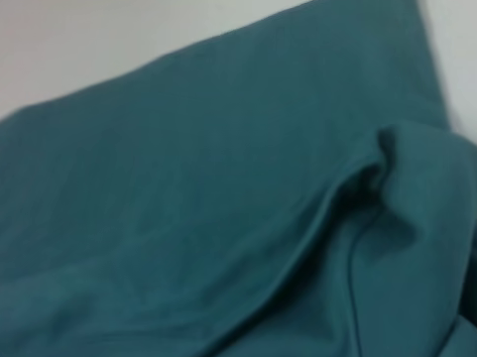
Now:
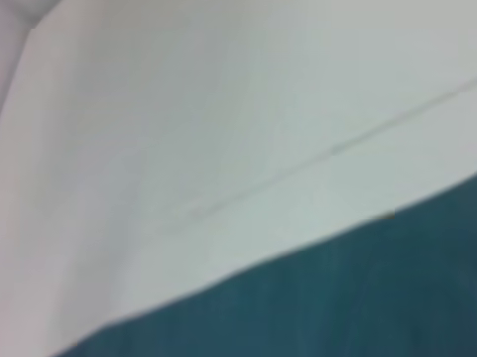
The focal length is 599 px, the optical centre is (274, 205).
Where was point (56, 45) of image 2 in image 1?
out of view
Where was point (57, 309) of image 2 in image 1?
out of view
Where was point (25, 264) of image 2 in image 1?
out of view
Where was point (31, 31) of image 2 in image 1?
out of view
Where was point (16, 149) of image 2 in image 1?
out of view
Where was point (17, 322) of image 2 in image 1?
out of view
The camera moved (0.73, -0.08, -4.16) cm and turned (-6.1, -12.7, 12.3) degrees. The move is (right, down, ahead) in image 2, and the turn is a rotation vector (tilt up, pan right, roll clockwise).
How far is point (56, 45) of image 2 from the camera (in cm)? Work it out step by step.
Match in image 1: out of view, so can't triangulate
Depth by eye ≈ 97.0 cm
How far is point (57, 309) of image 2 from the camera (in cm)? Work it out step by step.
Match in image 1: out of view, so can't triangulate
Depth by eye ≈ 58.0 cm
